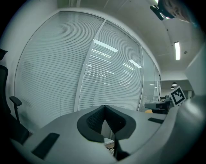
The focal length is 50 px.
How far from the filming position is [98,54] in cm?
57.4

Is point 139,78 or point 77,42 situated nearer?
point 77,42

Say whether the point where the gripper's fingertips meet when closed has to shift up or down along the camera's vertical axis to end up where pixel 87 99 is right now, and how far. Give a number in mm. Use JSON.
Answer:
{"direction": "down", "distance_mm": 144}

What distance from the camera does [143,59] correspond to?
1.022 meters

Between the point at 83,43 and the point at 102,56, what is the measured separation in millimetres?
295

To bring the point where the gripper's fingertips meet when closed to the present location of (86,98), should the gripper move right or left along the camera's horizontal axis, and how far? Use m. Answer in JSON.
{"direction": "left", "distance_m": 0.201}

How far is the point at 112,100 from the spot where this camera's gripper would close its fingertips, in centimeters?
57.5

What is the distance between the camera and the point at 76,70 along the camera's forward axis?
48.4cm

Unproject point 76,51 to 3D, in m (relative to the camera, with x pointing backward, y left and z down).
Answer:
(-0.480, 0.318, -0.371)

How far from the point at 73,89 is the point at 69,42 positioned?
1.952 ft

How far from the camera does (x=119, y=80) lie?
68.4 centimetres

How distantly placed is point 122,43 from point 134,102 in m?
1.157

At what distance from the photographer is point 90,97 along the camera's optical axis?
52.5cm

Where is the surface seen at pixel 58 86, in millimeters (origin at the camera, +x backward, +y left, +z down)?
(-407, 483, 44)

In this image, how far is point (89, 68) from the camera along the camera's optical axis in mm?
530

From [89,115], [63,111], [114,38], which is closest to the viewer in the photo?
[89,115]

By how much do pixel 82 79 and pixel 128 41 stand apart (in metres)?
1.270

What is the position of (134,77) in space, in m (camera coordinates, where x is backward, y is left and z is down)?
(-0.836, -0.591, -0.088)

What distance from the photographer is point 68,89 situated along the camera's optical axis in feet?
1.462

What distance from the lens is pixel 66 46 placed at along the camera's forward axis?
427 millimetres

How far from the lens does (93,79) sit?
54.5 centimetres

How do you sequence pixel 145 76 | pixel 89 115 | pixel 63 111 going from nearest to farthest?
pixel 89 115
pixel 63 111
pixel 145 76

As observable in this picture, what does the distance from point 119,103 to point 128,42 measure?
4.202 feet

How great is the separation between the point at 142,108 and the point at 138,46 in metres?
1.737

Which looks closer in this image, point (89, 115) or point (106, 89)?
point (89, 115)

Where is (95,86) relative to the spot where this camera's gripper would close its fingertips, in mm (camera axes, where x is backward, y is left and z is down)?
(-443, 92, 5)
